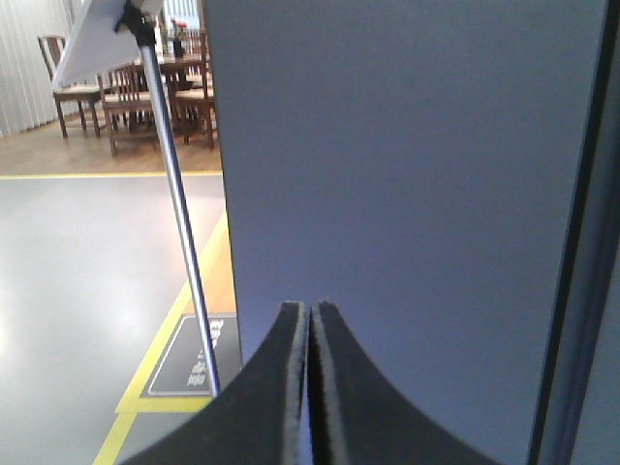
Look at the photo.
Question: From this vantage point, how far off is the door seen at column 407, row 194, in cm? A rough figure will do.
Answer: 53cm

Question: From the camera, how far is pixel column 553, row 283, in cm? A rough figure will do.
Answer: 57cm

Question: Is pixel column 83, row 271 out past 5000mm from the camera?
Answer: no

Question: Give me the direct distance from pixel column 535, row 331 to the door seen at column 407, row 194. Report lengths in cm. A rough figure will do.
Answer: 24cm

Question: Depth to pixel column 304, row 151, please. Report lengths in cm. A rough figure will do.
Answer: 51cm

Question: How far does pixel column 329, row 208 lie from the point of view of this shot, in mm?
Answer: 534mm

